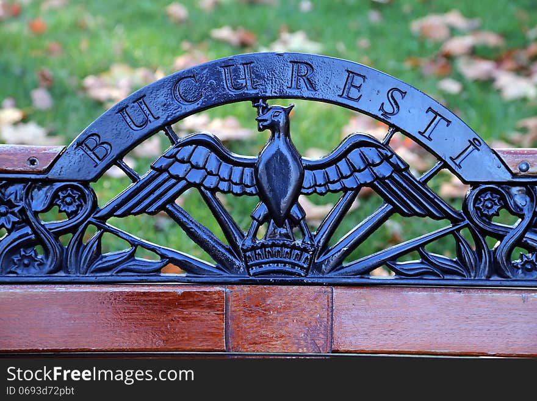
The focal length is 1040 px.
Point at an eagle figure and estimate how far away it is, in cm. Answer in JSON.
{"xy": [277, 176], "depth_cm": 103.5}
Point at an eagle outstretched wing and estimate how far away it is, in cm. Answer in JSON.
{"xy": [184, 176], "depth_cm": 104.9}
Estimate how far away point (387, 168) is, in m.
1.05
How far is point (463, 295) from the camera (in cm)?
107.4
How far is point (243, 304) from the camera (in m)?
1.07
